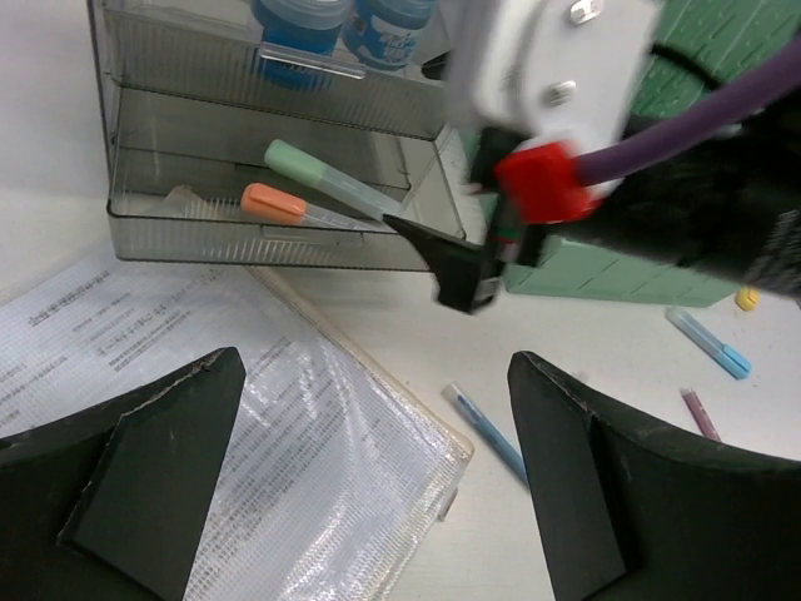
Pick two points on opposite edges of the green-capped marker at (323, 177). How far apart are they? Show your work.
Actual size ≈ 11.2 cm
Edge pixels: (267, 150), (396, 214)
Size in pixels = √((396 - 267)² + (214 - 150)²) = 144 px
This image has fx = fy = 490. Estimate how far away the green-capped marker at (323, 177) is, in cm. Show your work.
Distance from the camera = focal length · actual size / size in pixels = 490 · 11.2 / 144 = 38.1 cm
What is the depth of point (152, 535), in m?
0.097
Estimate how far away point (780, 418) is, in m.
0.584
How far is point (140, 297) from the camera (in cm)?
35.7
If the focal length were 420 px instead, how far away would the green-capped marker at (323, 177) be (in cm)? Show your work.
Distance from the camera = focal length · actual size / size in pixels = 420 · 11.2 / 144 = 32.7 cm
